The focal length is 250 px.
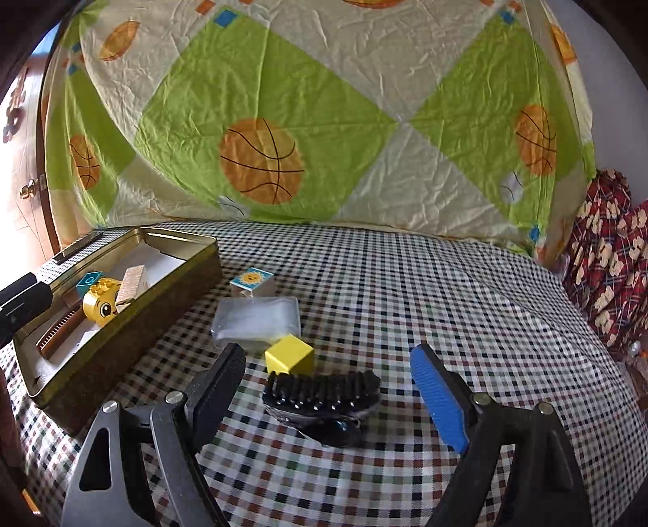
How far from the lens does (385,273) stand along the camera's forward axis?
1.107 feet

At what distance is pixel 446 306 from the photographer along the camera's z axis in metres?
0.278

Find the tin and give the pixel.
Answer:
(121, 309)

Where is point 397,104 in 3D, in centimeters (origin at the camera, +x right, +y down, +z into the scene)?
(11.5, -28.7, 32.4)

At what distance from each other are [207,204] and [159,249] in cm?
15.8

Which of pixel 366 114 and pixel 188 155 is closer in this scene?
pixel 366 114

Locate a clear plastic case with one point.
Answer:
(256, 318)

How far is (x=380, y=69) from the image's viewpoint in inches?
11.55

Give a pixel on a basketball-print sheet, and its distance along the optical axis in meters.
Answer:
[325, 122], 0.348 meters

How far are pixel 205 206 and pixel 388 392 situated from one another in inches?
18.65

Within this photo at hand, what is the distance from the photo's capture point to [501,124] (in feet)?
1.022

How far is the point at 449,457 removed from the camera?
12.5cm

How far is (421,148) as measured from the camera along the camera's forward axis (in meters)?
0.361

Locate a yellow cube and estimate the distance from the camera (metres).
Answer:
(288,354), 0.173 metres

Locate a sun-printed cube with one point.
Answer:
[251, 284]

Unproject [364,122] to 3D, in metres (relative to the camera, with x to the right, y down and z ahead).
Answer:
(0.061, -0.256, 0.345)

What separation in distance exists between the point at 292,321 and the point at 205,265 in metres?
0.134

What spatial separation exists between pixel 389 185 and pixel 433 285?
194 millimetres

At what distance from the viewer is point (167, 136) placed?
349 millimetres

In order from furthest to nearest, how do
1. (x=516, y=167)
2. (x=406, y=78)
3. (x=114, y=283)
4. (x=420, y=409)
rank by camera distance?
(x=516, y=167) → (x=406, y=78) → (x=114, y=283) → (x=420, y=409)

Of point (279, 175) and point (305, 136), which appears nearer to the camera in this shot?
point (305, 136)

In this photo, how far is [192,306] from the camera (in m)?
0.252

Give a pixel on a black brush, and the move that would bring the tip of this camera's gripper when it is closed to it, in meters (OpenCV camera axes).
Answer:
(325, 397), offset (-0.002, 0.031, 0.001)
